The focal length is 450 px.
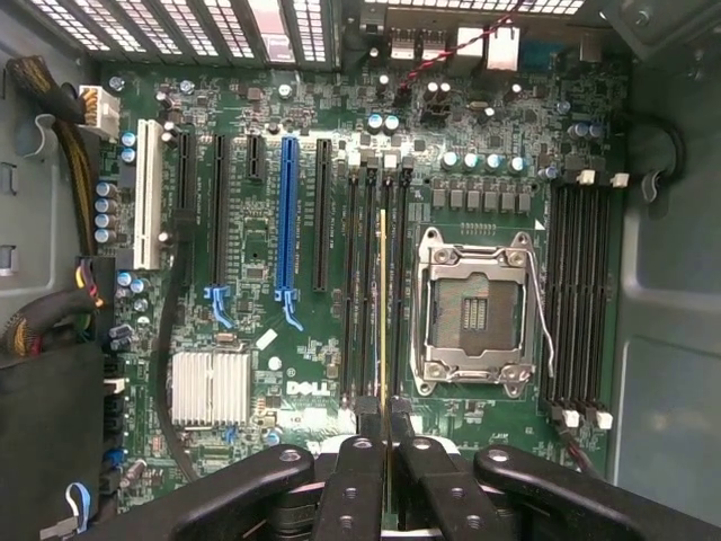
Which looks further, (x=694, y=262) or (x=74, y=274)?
(x=74, y=274)

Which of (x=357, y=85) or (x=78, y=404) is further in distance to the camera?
(x=357, y=85)

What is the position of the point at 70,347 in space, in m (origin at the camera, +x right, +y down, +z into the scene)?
(-0.144, 0.036, 0.219)

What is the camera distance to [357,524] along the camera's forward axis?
75 mm

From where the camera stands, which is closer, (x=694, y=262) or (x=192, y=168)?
(x=694, y=262)

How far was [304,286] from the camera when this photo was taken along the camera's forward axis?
0.271 m

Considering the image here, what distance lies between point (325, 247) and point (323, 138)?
2.59 inches

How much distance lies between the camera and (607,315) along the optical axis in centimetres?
27.6

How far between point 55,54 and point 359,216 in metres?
0.185

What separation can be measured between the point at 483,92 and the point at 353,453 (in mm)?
239

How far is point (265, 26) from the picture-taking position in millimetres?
220

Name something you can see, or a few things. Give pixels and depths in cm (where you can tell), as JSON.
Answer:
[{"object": "CPU socket", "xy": [473, 310], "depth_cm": 27.1}, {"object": "ram", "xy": [383, 315]}]

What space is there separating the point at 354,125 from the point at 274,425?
0.622 feet

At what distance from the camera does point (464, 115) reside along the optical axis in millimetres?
270

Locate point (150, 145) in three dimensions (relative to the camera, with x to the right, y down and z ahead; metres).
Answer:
(-0.119, -0.074, 0.250)

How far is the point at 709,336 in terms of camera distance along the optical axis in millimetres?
210

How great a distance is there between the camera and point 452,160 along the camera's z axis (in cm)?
26.6

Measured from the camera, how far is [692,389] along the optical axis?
0.716 ft
